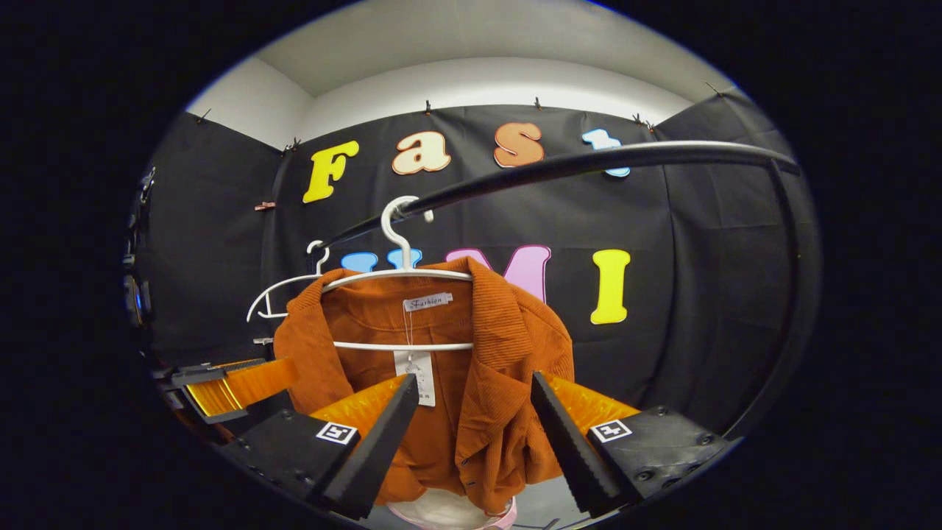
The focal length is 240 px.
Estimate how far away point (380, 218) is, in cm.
27.6
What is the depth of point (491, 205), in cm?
78.9
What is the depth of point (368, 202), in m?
0.803
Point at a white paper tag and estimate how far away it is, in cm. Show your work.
Pixel: (439, 299)
Edges: (403, 306), (452, 297)
Size in the image = √((452 - 403)² + (306 - 297)²) = 50 px
True size ≈ 5.9 cm
Distance from the camera = focal length · true size / size in the image = 240 · 5.9 / 50 = 28.3 cm
